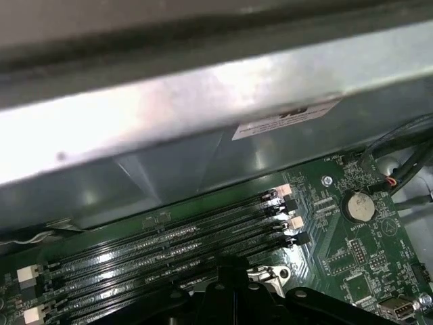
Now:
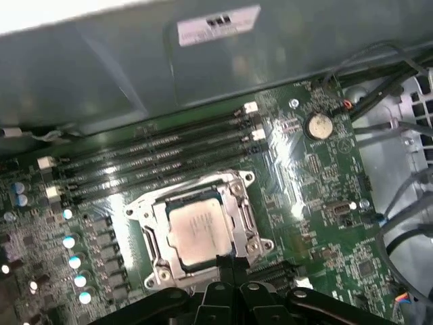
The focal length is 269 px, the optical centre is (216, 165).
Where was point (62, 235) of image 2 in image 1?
out of view
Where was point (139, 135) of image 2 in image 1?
[149, 227]
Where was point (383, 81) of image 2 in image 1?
[415, 151]
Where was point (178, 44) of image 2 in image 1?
[229, 139]
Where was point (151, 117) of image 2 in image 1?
[163, 204]
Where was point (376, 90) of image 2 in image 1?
[409, 161]
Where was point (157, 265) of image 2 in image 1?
out of view
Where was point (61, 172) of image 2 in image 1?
[47, 285]
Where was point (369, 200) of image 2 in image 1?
[429, 294]
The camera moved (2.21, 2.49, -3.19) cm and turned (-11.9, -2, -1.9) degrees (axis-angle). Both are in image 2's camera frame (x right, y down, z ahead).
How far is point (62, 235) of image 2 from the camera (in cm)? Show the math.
Match in image 1: out of view, so can't triangulate
Depth by eye ≈ 19.8 cm
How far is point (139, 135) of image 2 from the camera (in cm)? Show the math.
Match in image 1: (149, 227)
Lens distortion: small
With the camera's turn undone = (149, 227) rotated by (11.9, 2, 1.9) degrees = (159, 168)
Disparity in y = 168 − 135 = 33 px
Pixels from centre = 168 − 165 = 3 px
Depth = (focal length × move down − pixels from centre × move ahead) / disparity = (269 × 2.49 − 3 × (-3.19)) / 33 = (669.81 − (-9.57)) / 33 = 679.38 / 33 = 20.6 cm
